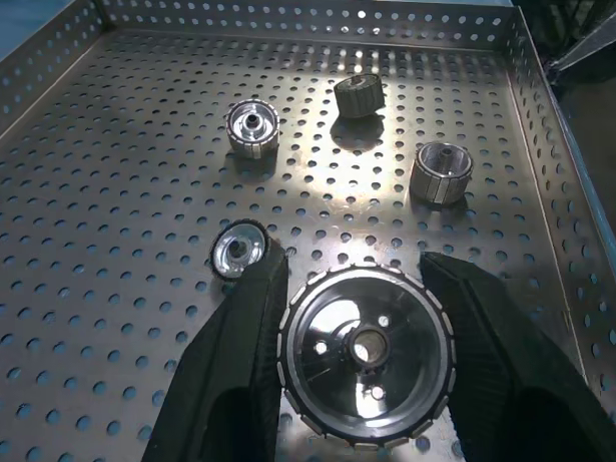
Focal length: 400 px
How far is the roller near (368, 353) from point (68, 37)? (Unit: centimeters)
Roughly 41.6cm.

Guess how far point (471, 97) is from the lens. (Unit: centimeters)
Roughly 31.4cm.

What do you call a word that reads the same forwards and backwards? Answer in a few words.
A palindrome

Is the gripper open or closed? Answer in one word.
Open

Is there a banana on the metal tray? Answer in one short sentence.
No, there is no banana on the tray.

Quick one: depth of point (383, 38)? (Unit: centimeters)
Roughly 36.1cm.

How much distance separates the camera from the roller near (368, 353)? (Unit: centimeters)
Roughly 8.1cm.

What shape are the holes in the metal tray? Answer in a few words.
Small and round

